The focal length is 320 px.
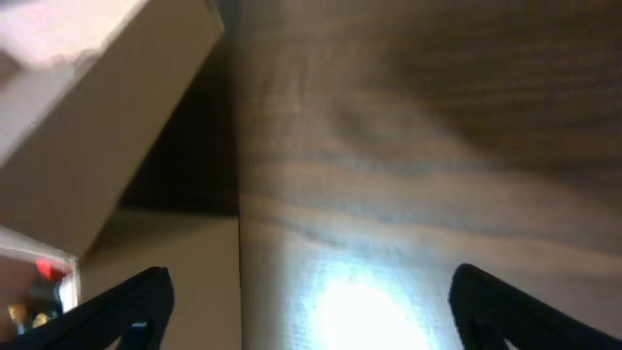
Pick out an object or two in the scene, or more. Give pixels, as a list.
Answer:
- container (165, 263)

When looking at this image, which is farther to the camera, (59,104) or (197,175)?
(197,175)

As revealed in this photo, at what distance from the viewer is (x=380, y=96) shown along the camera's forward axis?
16.2cm

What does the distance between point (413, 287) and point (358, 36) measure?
0.133 m

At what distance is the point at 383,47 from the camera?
0.524ft

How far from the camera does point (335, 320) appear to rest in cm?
17.9

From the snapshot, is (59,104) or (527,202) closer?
(59,104)

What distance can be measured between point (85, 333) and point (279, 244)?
0.131 m

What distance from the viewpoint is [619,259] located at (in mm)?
129

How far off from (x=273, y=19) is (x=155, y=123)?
94 millimetres

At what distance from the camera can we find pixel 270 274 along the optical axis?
0.193 m

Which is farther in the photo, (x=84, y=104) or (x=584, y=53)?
(x=584, y=53)

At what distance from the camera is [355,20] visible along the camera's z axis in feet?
0.540

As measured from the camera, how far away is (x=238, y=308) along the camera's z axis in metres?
0.198

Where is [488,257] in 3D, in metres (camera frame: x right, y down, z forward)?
(0.085, 0.039, 0.147)

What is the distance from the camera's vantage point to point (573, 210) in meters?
0.133

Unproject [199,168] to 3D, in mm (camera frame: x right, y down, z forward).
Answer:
(-72, -3, 209)

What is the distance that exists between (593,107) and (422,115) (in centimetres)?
6.7
